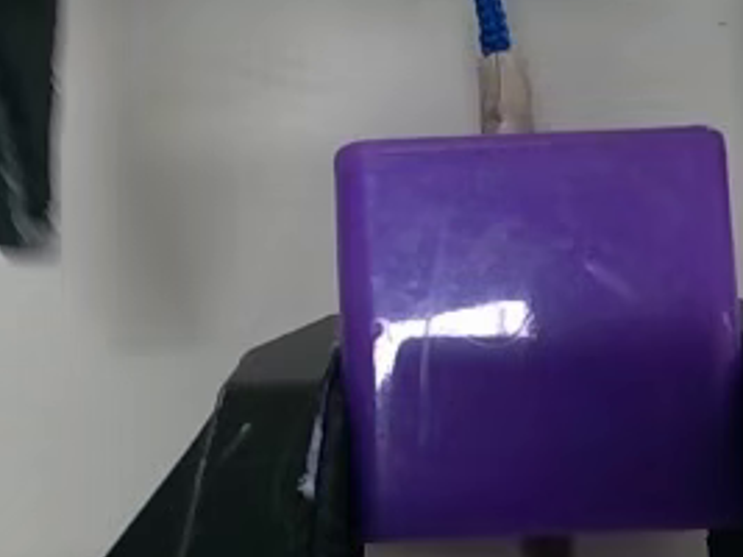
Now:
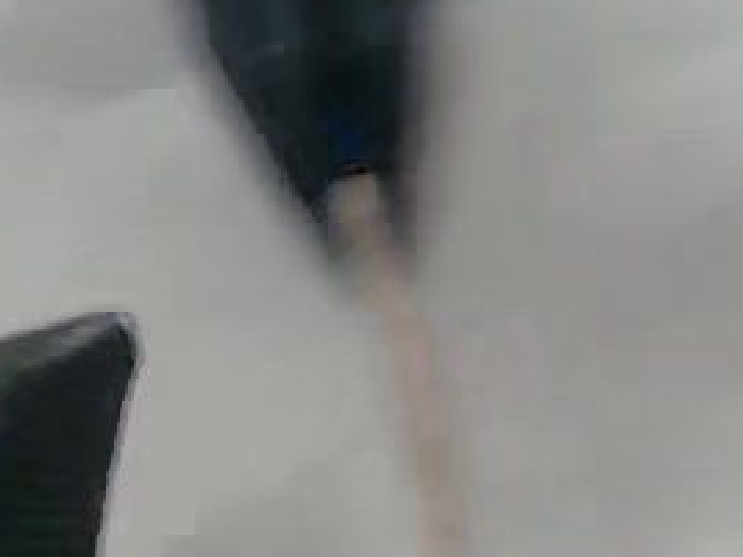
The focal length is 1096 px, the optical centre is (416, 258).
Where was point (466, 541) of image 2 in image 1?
hidden
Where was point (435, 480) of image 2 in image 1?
hidden
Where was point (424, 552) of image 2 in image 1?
hidden
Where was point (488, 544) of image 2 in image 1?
hidden
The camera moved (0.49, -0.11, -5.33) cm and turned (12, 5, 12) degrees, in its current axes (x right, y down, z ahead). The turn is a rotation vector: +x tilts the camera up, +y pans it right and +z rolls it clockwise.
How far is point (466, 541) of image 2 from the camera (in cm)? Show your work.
Same point in image 1: hidden, so can't triangulate
Depth by eye ≈ 14.6 cm
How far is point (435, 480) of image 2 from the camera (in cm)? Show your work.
Same point in image 1: hidden, so can't triangulate
Depth by eye ≈ 15.2 cm
